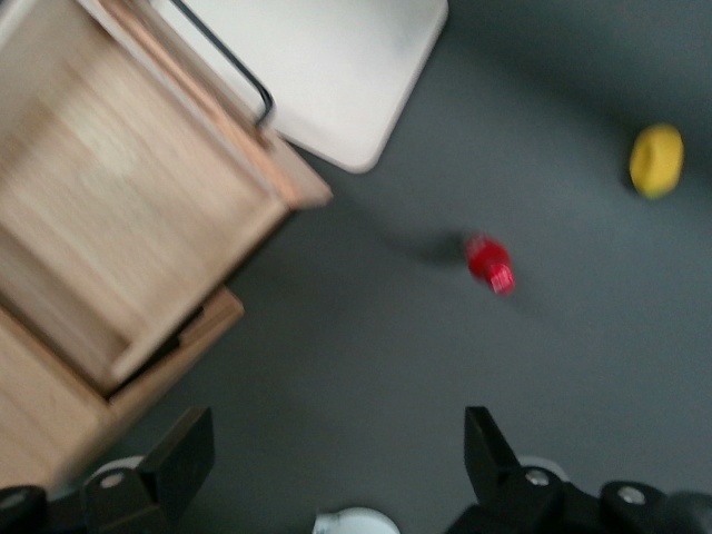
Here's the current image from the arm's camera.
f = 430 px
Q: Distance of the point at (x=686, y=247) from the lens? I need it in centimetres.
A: 62.2 cm
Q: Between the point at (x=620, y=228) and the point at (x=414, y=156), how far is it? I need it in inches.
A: 12.6 in
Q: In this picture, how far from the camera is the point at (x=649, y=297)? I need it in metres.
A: 0.642 m
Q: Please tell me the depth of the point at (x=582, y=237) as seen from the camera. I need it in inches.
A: 24.8 in
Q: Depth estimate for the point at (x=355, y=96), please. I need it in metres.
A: 0.615 m
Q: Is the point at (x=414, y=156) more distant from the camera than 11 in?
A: yes
